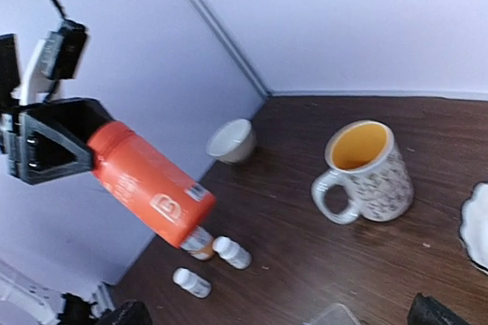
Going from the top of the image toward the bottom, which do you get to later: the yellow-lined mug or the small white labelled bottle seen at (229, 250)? the small white labelled bottle
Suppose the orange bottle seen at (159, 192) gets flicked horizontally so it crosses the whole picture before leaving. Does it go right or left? right
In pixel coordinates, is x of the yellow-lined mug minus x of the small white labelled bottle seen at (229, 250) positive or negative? positive
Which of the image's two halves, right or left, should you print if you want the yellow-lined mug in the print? right
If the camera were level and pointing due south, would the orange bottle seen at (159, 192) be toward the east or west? east
